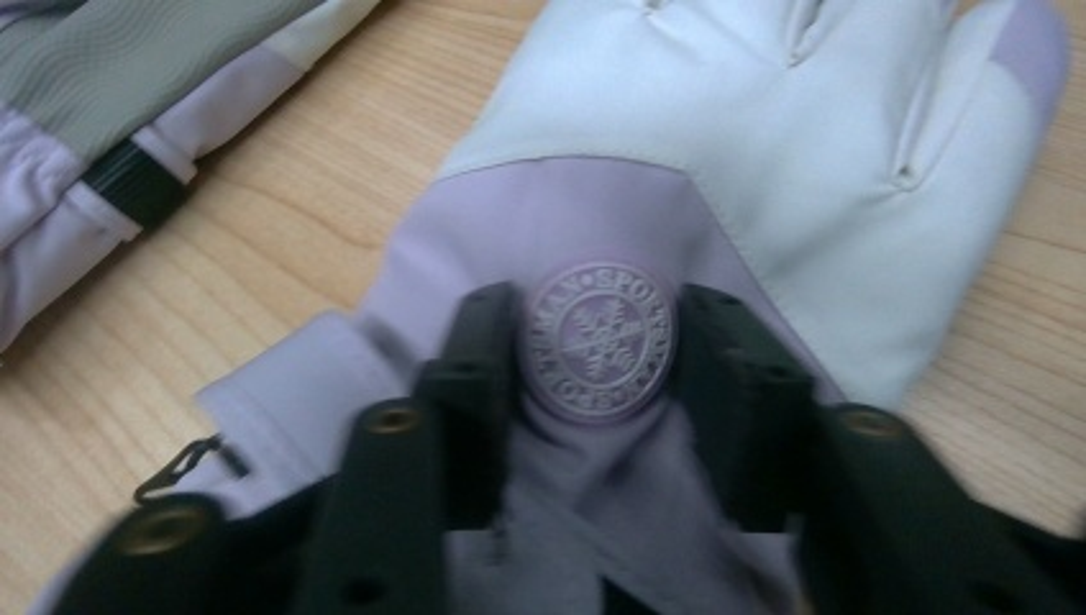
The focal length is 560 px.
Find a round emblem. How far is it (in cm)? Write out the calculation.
Location: (598, 331)
Edges: (598, 265), (598, 421)
Apparent span = 421 − 265 = 156 px
Real span ≈ 2.6 cm
Depth = focal length × real span ÷ apparent span = 560 × 2.6 ÷ 156 = 9.3 cm
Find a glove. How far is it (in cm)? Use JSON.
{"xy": [137, 80], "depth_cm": 14.0}
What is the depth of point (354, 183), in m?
0.153
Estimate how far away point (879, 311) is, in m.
0.096
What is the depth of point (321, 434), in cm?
8.8
